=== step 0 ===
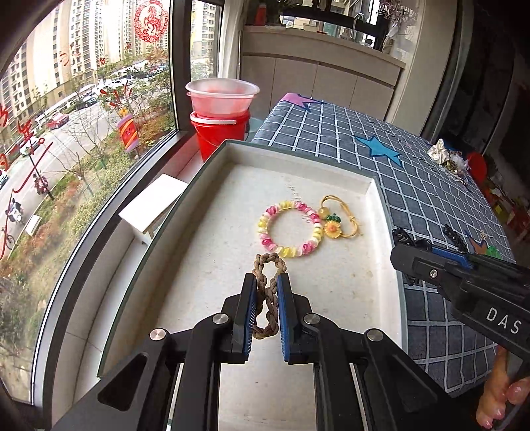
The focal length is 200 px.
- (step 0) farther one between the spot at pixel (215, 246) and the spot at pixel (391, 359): The spot at pixel (215, 246)
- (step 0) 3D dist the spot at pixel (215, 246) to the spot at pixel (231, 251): 1.6 cm
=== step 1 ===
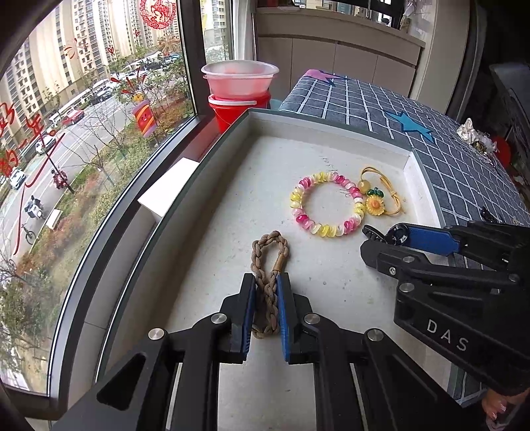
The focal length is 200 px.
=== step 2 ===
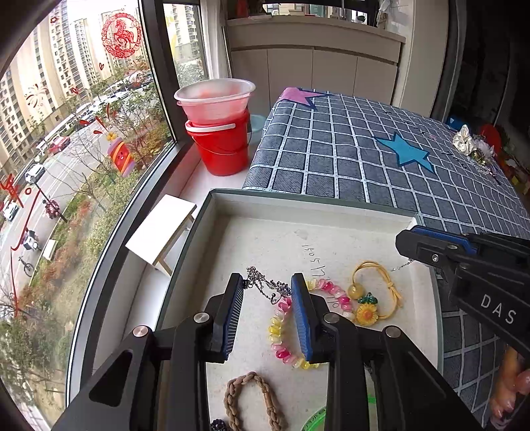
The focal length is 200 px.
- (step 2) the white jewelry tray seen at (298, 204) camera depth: 18.6 cm
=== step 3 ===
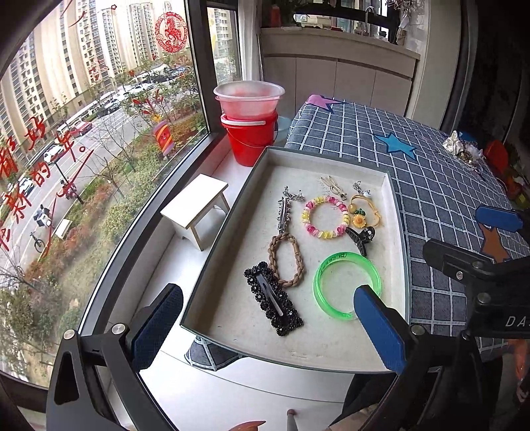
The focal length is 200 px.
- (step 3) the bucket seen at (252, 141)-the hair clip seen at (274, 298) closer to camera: The hair clip
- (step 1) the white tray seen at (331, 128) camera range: 20.7 cm
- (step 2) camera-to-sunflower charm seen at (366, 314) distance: 13.6 cm
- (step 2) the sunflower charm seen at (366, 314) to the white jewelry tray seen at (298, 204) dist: 11.4 cm
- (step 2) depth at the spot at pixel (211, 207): 18.8 cm
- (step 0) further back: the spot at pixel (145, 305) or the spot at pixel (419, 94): The spot at pixel (419, 94)
